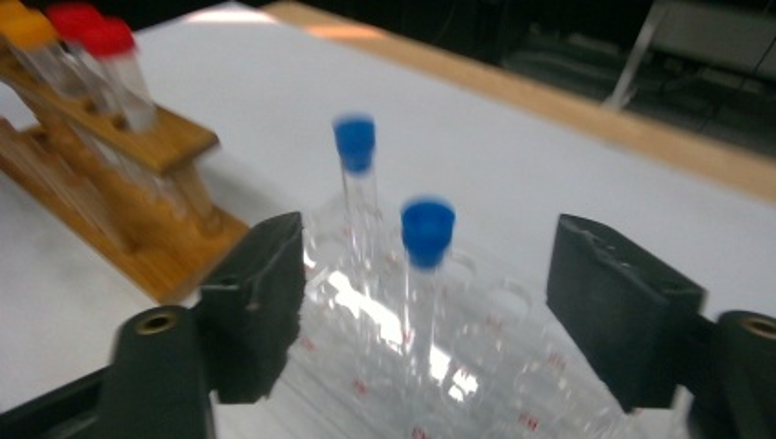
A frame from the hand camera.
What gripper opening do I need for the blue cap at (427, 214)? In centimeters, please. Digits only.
1.4
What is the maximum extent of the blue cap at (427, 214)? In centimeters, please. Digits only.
2.2
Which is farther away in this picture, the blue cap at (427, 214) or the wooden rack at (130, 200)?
wooden rack
